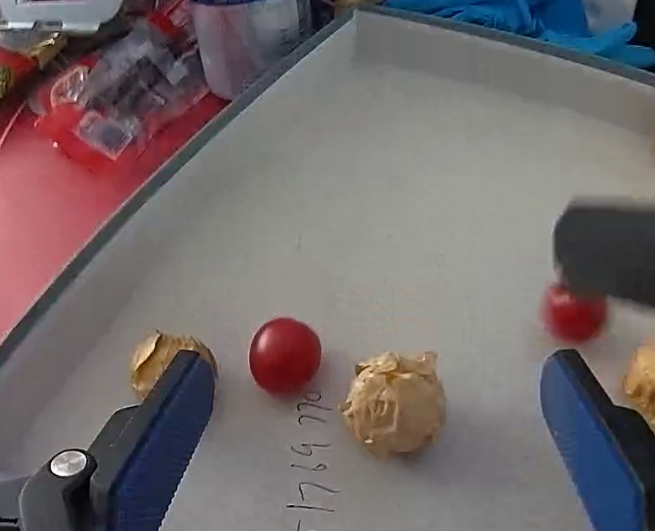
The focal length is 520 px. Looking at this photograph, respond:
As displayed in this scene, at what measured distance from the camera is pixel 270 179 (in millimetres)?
224

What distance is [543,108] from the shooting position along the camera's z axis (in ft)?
0.806

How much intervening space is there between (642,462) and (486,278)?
4.59 inches

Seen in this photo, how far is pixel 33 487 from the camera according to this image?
0.224ft

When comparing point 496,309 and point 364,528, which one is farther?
point 496,309

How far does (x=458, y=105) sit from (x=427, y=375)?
166 millimetres

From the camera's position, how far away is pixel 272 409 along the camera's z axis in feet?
0.509

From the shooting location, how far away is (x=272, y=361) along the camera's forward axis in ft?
0.486

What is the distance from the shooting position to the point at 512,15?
0.248 metres

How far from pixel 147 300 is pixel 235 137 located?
0.078 m

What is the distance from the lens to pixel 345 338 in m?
0.170

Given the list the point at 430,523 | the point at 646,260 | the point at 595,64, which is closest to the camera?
the point at 646,260

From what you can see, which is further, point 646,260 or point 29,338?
point 29,338

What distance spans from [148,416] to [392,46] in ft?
0.804

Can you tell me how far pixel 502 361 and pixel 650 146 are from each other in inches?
6.09

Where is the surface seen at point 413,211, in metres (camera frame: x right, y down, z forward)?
(0.034, -0.022, 0.205)

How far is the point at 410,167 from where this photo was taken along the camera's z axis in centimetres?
22.3

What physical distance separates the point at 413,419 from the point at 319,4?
23.6 centimetres

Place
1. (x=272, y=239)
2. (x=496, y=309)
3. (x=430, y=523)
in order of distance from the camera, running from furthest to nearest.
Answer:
(x=272, y=239) → (x=496, y=309) → (x=430, y=523)

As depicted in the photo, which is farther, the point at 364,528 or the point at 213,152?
the point at 213,152

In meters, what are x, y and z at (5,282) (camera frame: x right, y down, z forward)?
(-0.150, 0.011, 0.206)

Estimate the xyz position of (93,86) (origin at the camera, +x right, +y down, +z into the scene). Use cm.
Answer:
(-13.6, -9.9, 26.1)

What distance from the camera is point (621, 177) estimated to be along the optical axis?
20.9cm
